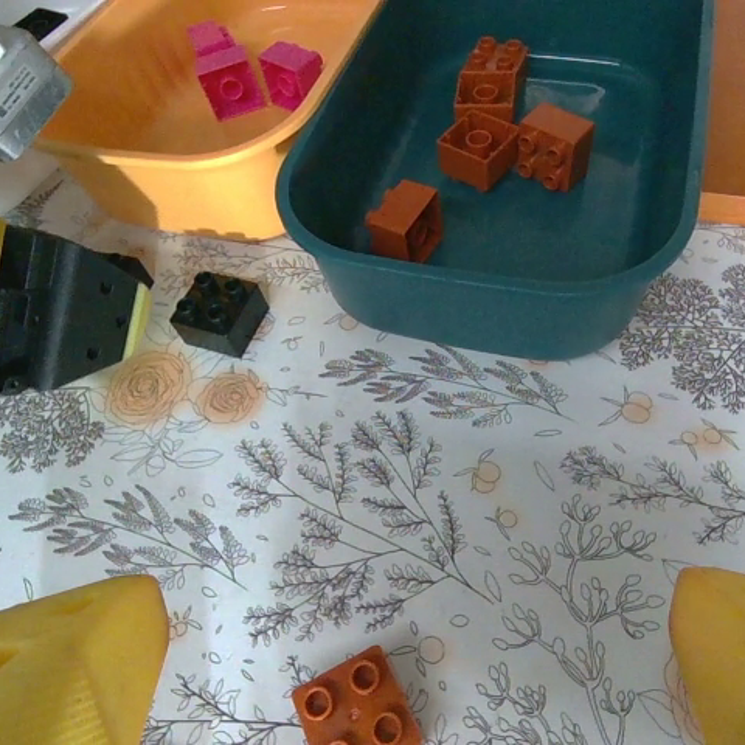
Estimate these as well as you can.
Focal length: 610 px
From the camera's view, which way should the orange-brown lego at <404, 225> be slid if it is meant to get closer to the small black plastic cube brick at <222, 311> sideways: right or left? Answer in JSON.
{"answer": "left"}
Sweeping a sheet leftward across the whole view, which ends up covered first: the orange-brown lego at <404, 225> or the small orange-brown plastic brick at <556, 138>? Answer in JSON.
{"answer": "the small orange-brown plastic brick"}
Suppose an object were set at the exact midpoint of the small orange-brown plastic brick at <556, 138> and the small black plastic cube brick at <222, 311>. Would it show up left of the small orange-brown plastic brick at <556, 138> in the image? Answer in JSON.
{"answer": "yes"}
